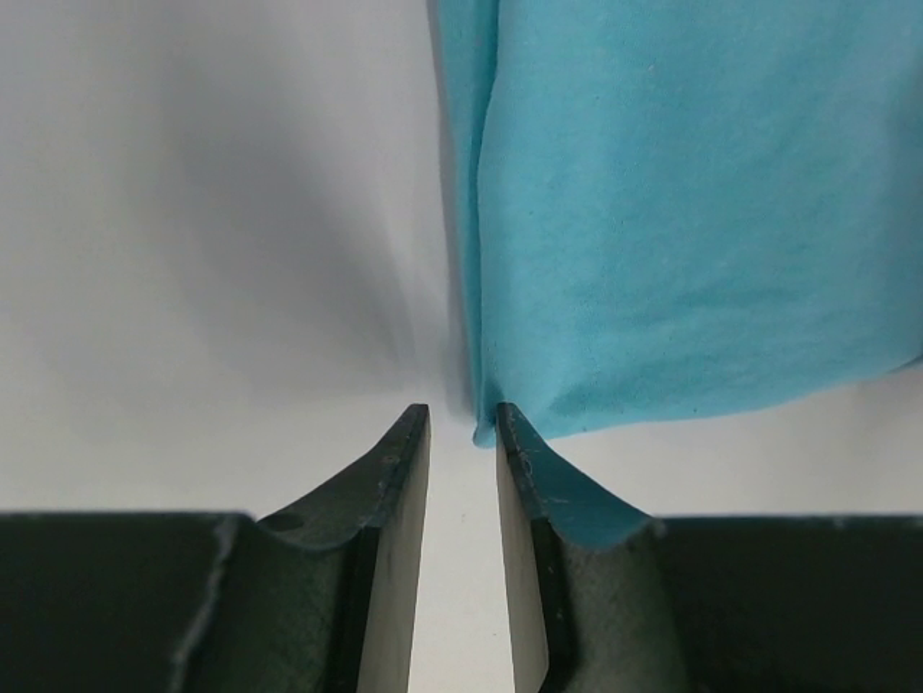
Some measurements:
Q1. how far left-right is the cloth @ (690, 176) relative to the hand
[inches] Reply in plain English.
A1. For the cloth: 2.4 in right.

Q2. Would moving the gripper 1 in in its pointing direction leave it still before the cloth? Answer yes or no.
A2. Yes

